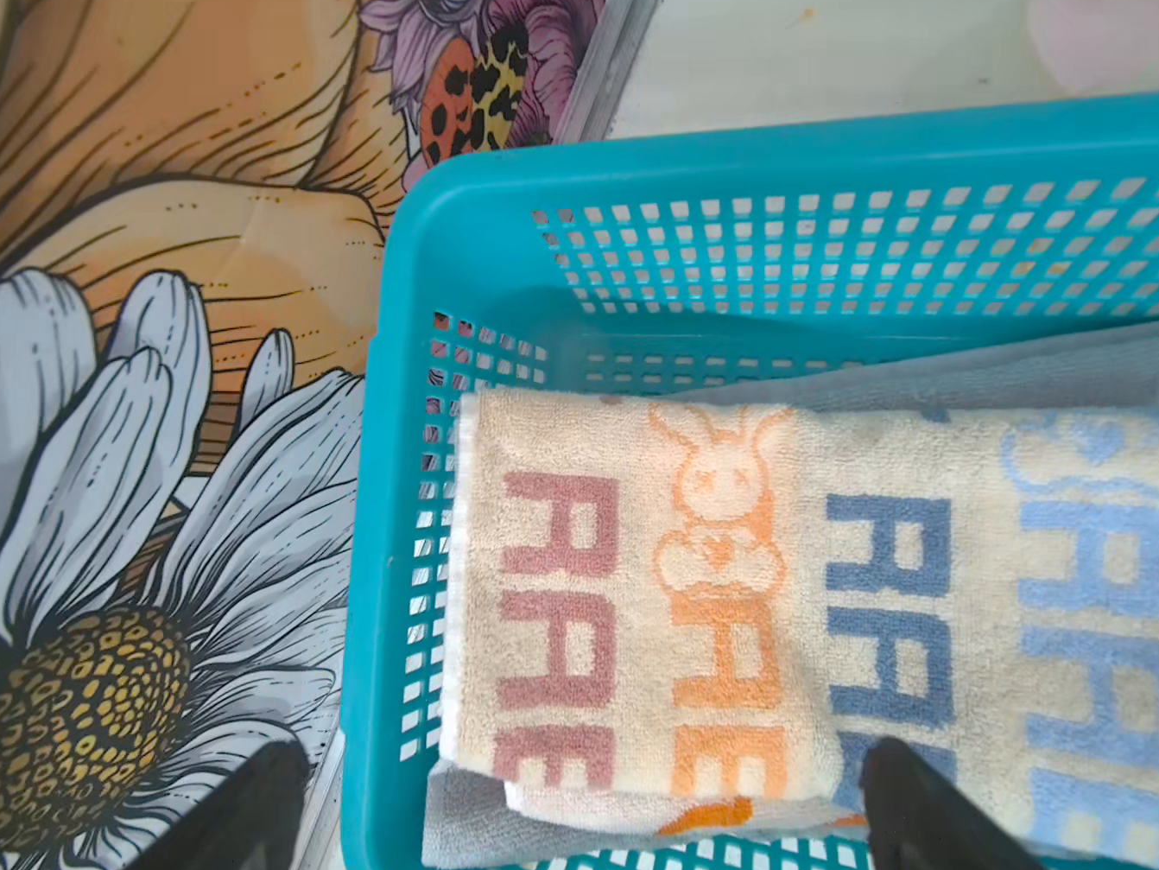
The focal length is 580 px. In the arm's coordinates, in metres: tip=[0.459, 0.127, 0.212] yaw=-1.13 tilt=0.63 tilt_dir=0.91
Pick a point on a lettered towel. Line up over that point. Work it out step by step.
Lettered towel: at (740, 588)
Spot straight below the gripper: (688, 622)
Error right in the picture: about 0.019 m
Error up in the picture: about 0.011 m
Picture right, in the arm's axes = (cos(yaw), sin(yaw)) = (cos(-1.13), sin(-1.13)) = (0.427, -0.904)
Picture up, in the arm's axes = (-sin(yaw), cos(yaw)) = (0.904, 0.427)
Move = error right * picture right + error up * picture up = 0.019 * (0.427, -0.904) + 0.011 * (0.904, 0.427) = (0.018, -0.012) m
Goal = tip + move = (0.459, 0.127) + (0.018, -0.012) = (0.477, 0.115) m
Distance to move = sqrt(0.018^2 + (-0.012)^2) = 0.022 m
Lined up before the move (within 0.02 m)? 0.022 >= 0.02, so no
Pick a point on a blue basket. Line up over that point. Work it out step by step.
Blue basket: at (666, 264)
Spot straight below the gripper: (688, 622)
Error right in the picture: about -0.007 m
Error up in the picture: about 0.132 m
Picture right, in the arm's axes = (cos(yaw), sin(yaw)) = (cos(-1.13), sin(-1.13)) = (0.427, -0.904)
Picture up, in the arm's axes = (-sin(yaw), cos(yaw)) = (0.904, 0.427)
Move = error right * picture right + error up * picture up = -0.007 * (0.427, -0.904) + 0.132 * (0.904, 0.427) = (0.116, 0.063) m
Goal = tip + move = (0.459, 0.127) + (0.116, 0.063) = (0.575, 0.190) m
Distance to move = sqrt(0.116^2 + 0.063^2) = 0.132 m
Lined up before the move (within 0.02 m)? 0.132 >= 0.02, so no
